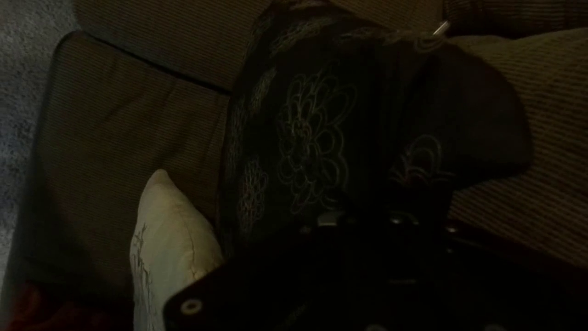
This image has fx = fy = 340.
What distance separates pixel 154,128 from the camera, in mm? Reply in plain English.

631 millimeters from the camera.

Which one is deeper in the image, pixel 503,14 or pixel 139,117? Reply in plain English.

Pixel 139,117, I'd say.

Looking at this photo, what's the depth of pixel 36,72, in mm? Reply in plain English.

It's 1039 millimeters away.

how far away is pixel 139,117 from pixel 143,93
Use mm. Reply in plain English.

Best guess: 46 millimeters.

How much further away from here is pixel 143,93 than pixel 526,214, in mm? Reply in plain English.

Around 323 millimeters deeper.

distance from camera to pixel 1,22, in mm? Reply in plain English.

Roughly 1018 millimeters.

